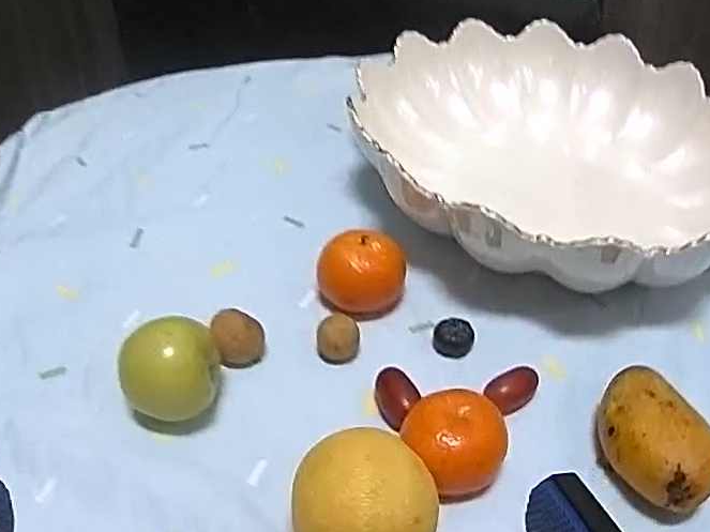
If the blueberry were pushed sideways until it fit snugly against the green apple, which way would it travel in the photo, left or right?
Left.
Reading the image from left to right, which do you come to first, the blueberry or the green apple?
The green apple.
